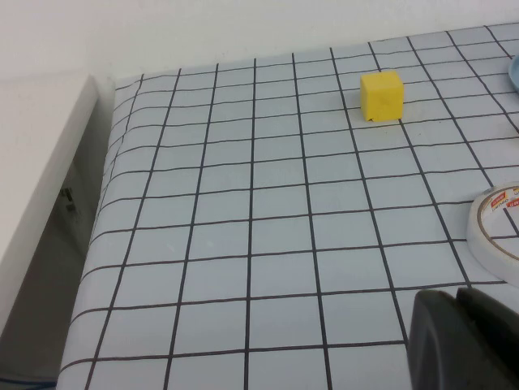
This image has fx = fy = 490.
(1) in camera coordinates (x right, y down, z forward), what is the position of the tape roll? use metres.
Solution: 0.167, 0.023, 0.352
